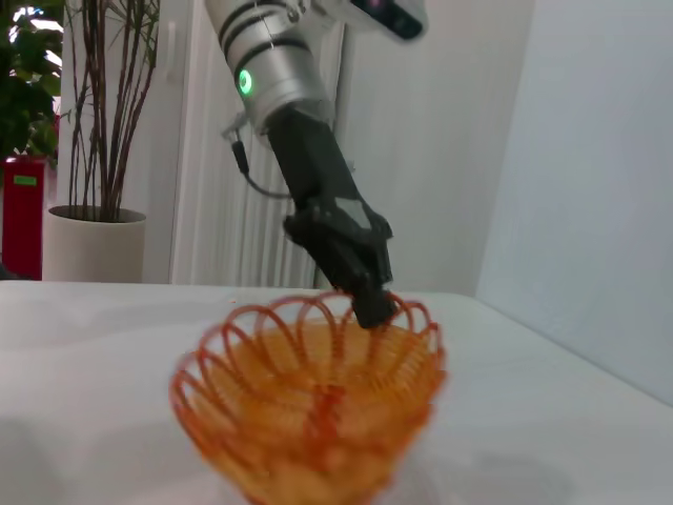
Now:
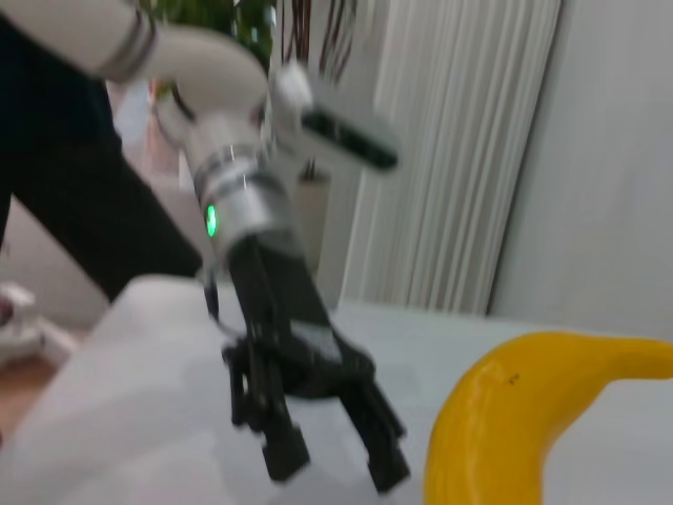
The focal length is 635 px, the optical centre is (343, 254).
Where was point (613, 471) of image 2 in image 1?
[455, 373]
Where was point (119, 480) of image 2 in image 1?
[28, 425]
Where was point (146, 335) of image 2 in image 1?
[6, 325]
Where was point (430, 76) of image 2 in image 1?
[236, 106]
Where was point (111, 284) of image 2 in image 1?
out of view
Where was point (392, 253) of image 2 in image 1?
[215, 277]
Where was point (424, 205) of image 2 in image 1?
[241, 229]
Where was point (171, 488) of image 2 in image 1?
[85, 425]
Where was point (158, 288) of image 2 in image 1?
[2, 290]
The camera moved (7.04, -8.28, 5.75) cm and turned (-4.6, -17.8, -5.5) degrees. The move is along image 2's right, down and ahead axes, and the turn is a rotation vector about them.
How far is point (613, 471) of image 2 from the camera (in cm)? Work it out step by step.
In image 1: (455, 373)
Lens distortion: small
With the camera's turn undone = (455, 373) rotated by (4.6, 17.8, 5.5) degrees = (663, 352)
Parallax in y = 352 − 471 = -119 px
Pixels from centre = 352 − 254 = 98 px
Depth = (focal length × move down − pixels from centre × move ahead) / parallax = (635 × (-8.28) − 98 × 5.75) / (-119) = (-5257.8 − 563.5) / (-119) = -5821.3 / (-119) = 48.9 cm
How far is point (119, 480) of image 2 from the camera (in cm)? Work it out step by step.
In image 1: (28, 425)
Lens distortion: small
With the camera's turn undone = (28, 425) rotated by (4.6, 17.8, 5.5) degrees = (239, 339)
Parallax in y = 339 − 480 = -141 px
Pixels from centre = 339 − 254 = 85 px
Depth = (focal length × move down − pixels from centre × move ahead) / parallax = (635 × (-8.28) − 85 × 5.75) / (-141) = (-5257.8 − 488.75) / (-141) = -5746.55 / (-141) = 40.8 cm
